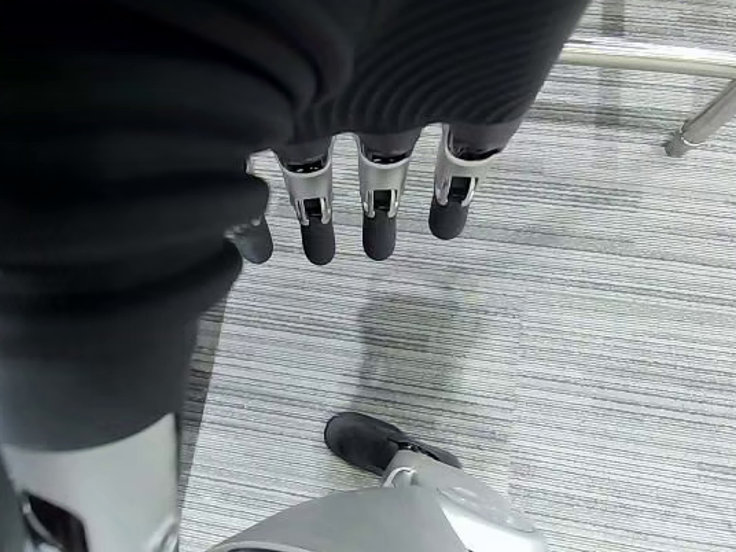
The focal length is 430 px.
Given the spot at [317, 144] and the spot at [614, 297], return the one farther from the camera.
Answer: It would be the spot at [614, 297].
how far away is the spot at [426, 235] from the camera in this shot
Give it in cm. Round it.
Answer: It's 60 centimeters away.
what depth is the spot at [515, 485] at
Give it in cm. Round it.
Answer: About 52 centimeters from the camera.
Depth reading at the spot at [543, 96], in cm? Round it.
Answer: Somewhere near 66 centimeters.
Find the distance between the spot at [317, 144] and the spot at [614, 297]. Give it in cm. Round it.
Answer: 56 centimeters
